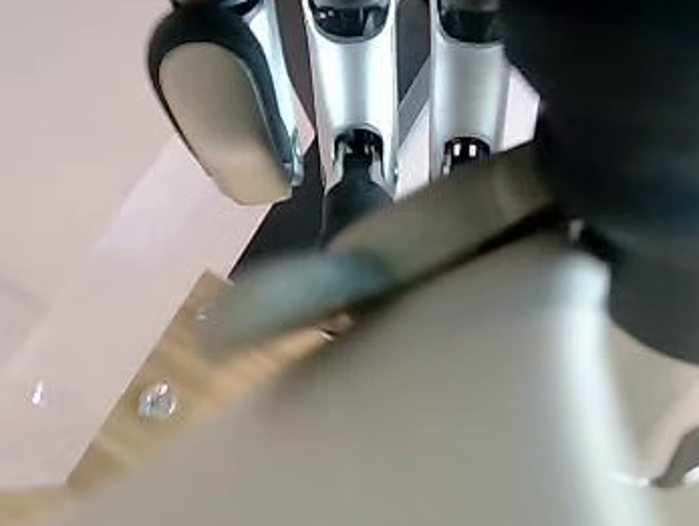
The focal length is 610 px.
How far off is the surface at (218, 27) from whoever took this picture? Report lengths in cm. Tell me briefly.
Seen from the camera, the surface at (218, 27) lies at a depth of 9 cm.
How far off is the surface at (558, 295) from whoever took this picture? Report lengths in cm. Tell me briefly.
Seen from the camera, the surface at (558, 295) lies at a depth of 7 cm.
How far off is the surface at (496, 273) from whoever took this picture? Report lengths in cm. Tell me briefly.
Seen from the camera, the surface at (496, 273) lies at a depth of 8 cm.
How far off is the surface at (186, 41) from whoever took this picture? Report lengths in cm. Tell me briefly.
Seen from the camera, the surface at (186, 41) lies at a depth of 9 cm.
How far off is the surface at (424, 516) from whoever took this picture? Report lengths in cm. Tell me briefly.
Seen from the camera, the surface at (424, 516) lies at a depth of 7 cm.
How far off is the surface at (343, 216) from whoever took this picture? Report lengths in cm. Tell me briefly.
Seen from the camera, the surface at (343, 216) lies at a depth of 14 cm.
